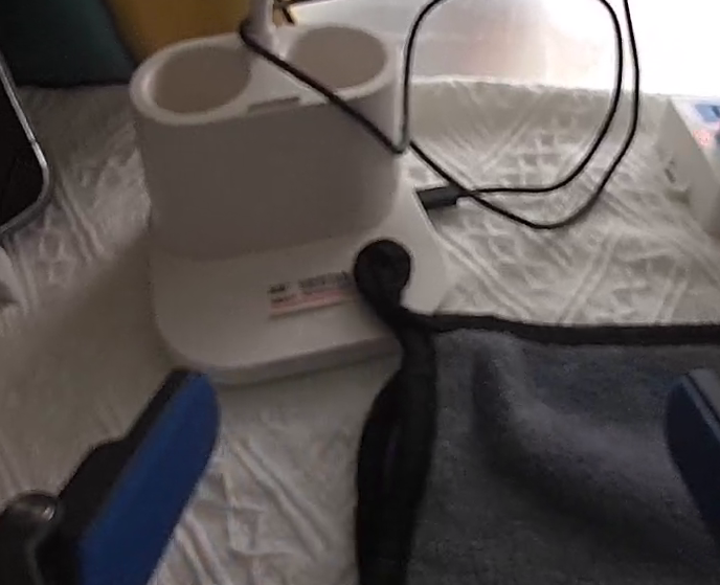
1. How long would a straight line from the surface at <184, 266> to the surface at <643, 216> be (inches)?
7.3 in
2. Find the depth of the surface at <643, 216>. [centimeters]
24.9 cm
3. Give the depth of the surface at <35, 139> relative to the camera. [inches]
8.9 in
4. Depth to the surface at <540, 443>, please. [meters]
0.170 m
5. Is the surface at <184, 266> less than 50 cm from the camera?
yep
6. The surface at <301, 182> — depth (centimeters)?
20.9 cm
